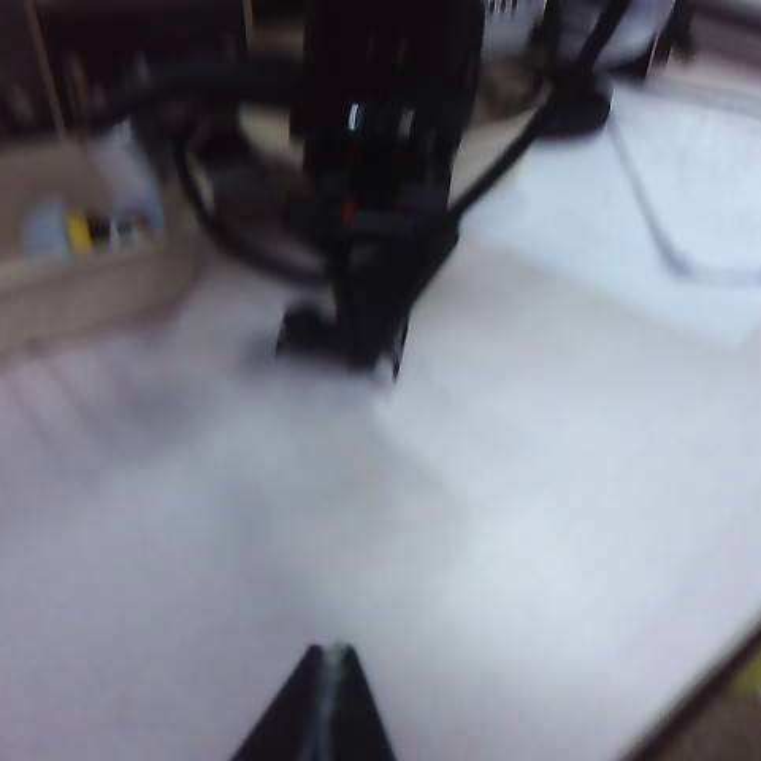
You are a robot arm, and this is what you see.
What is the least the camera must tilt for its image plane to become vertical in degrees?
41°
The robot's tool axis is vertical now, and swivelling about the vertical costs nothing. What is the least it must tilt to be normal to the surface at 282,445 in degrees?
0°
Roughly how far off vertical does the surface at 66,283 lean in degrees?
18°
